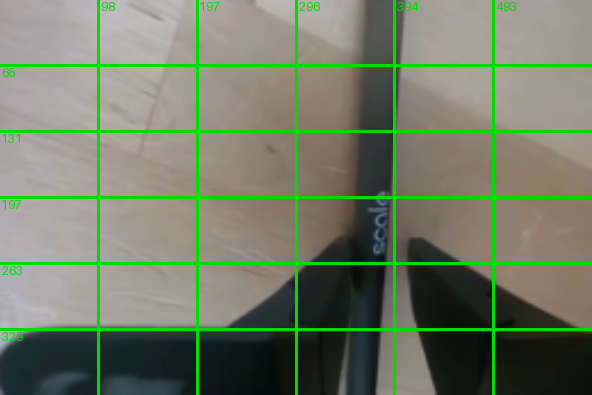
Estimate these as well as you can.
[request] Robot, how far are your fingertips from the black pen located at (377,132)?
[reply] It's 4.1 cm.
